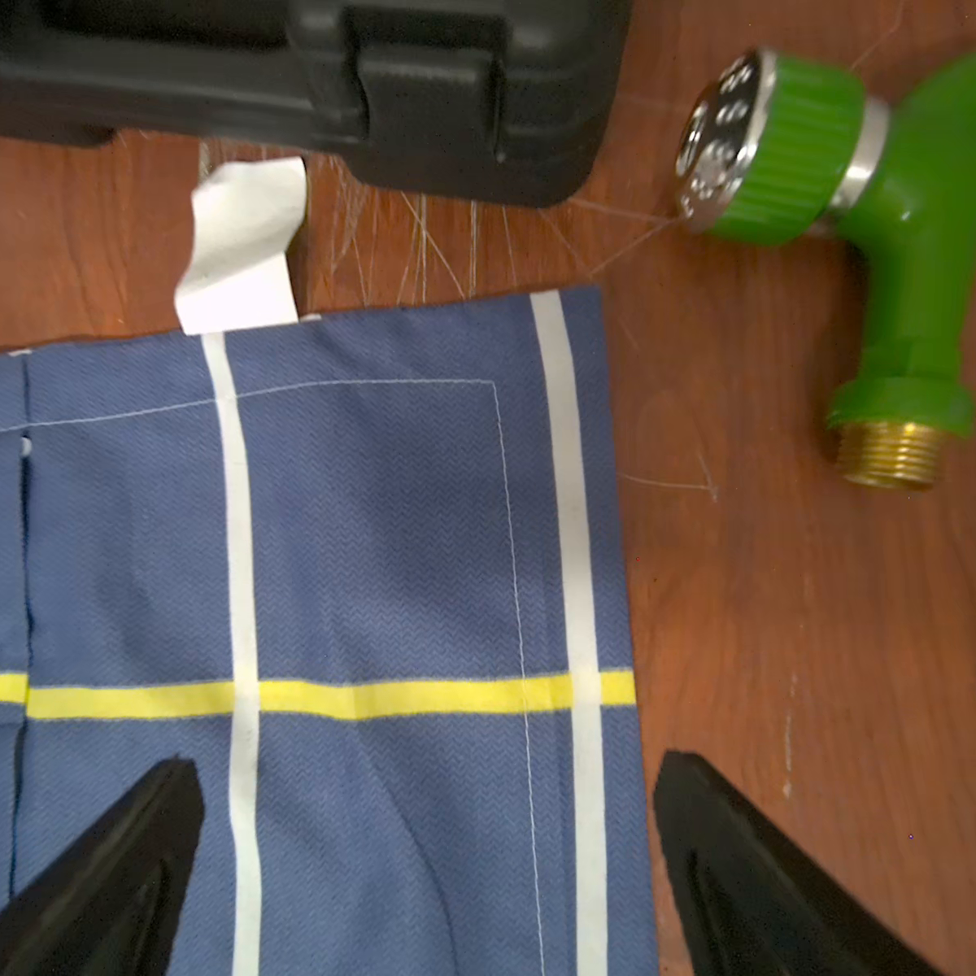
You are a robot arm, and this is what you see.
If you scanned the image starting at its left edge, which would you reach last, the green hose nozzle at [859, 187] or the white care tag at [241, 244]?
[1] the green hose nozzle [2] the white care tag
[1]
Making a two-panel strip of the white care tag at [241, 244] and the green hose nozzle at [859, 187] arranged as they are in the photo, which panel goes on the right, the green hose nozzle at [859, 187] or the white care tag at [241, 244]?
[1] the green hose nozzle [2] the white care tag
[1]
